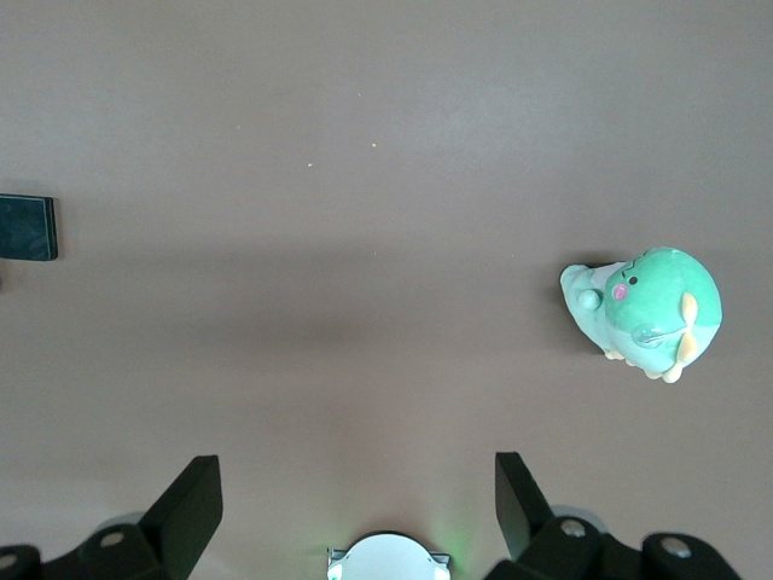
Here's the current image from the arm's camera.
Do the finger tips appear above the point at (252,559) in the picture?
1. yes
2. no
1
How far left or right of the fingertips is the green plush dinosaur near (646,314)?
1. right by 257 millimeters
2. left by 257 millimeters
1
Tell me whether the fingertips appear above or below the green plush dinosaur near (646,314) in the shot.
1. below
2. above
1
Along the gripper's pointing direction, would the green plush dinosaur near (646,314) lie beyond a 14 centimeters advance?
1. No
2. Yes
2
